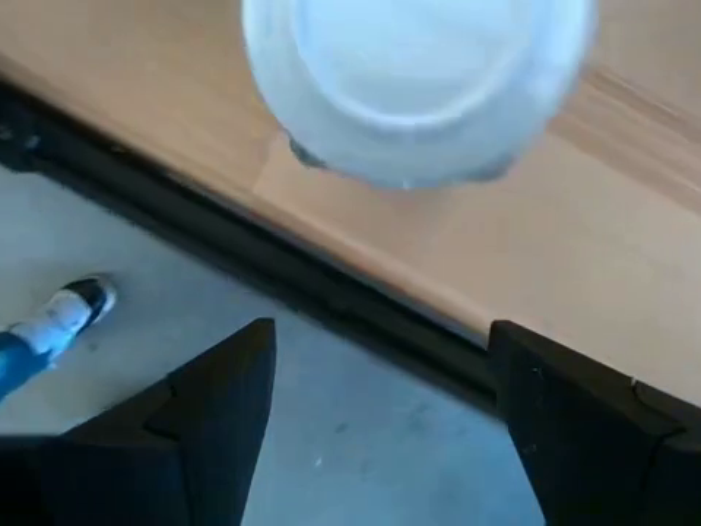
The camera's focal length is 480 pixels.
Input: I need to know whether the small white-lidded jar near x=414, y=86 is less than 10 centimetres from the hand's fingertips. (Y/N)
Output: Y.
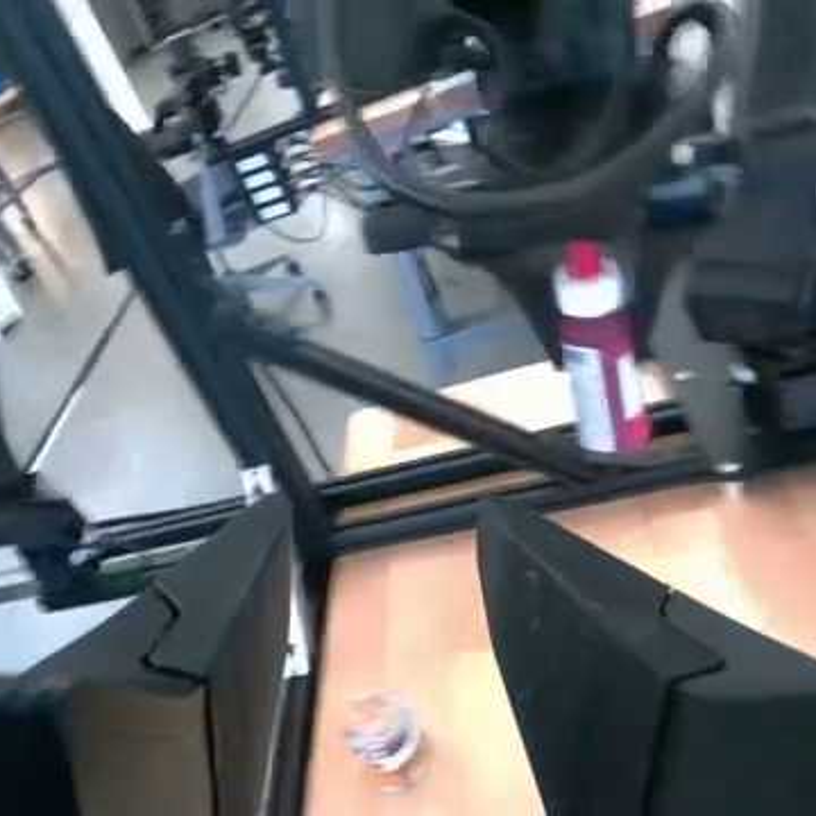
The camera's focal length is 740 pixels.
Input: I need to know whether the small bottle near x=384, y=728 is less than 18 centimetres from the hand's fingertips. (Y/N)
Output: N.
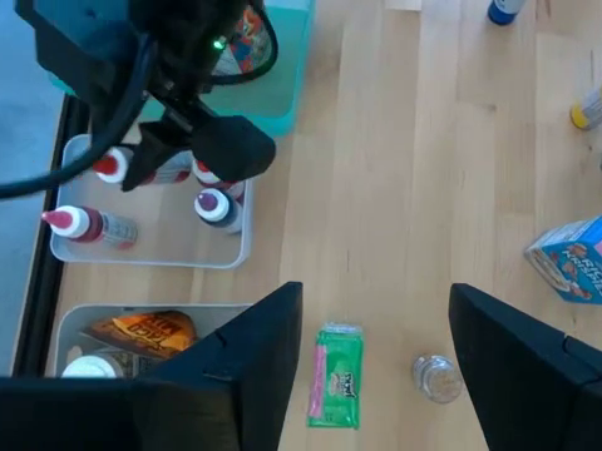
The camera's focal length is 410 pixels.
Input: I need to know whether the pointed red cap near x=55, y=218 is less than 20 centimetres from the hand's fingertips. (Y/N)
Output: N.
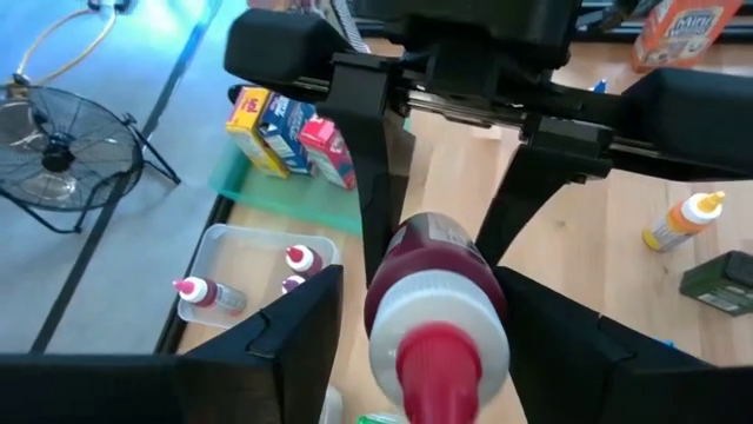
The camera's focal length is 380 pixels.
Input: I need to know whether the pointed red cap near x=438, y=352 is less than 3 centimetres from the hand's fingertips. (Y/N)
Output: N.
